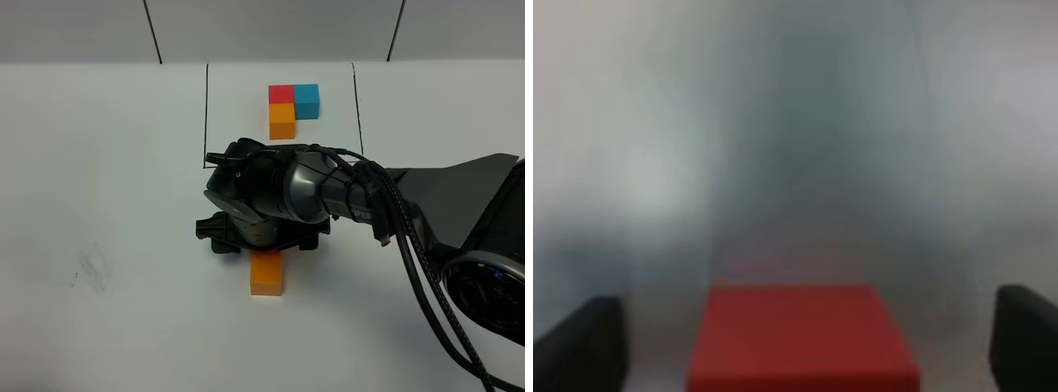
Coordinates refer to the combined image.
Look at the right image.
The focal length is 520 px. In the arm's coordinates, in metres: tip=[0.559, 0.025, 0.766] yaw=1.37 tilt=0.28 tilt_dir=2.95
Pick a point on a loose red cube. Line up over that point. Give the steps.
Loose red cube: at (804, 324)
Spot straight below the gripper: (794, 317)
Offset right in the picture: about 0.001 m
Offset up in the picture: about 0.005 m
Picture right, in the arm's axes = (cos(yaw), sin(yaw)) = (cos(1.37), sin(1.37)) = (0.199, 0.980)
Picture up, in the arm's axes = (-sin(yaw), cos(yaw)) = (-0.980, 0.199)
Move = offset right * picture right + offset up * picture up = 0.001 * (0.199, 0.980) + 0.005 * (-0.980, 0.199) = (-0.005, 0.002) m
Goal = tip + move = (0.559, 0.025) + (-0.005, 0.002) = (0.554, 0.027) m
Distance to move = sqrt((-0.005)^2 + 0.002^2) = 0.005 m
Lined up already (within 0.02 m)? 0.005 < 0.02, so yes
